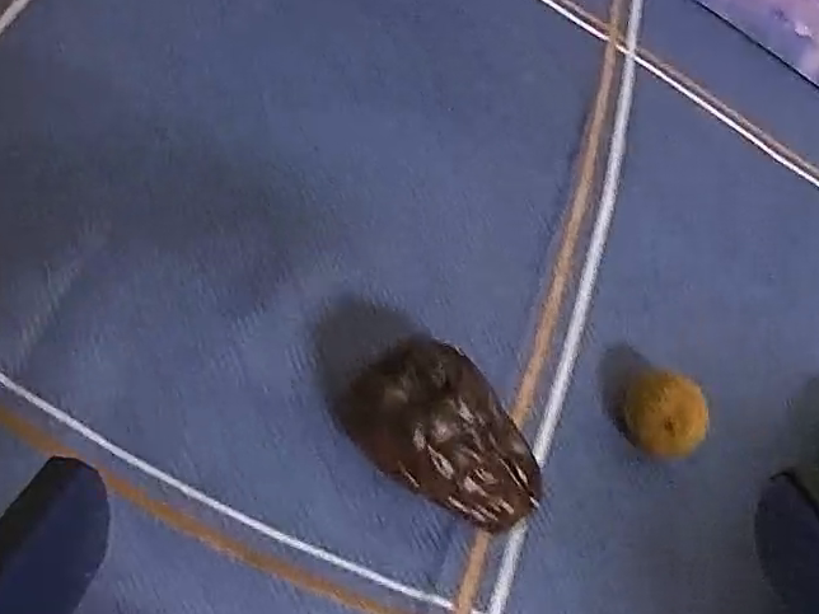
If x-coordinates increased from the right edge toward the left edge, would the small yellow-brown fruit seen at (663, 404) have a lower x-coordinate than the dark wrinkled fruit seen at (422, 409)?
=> yes
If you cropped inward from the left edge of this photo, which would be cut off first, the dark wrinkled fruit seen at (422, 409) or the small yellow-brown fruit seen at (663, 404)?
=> the dark wrinkled fruit
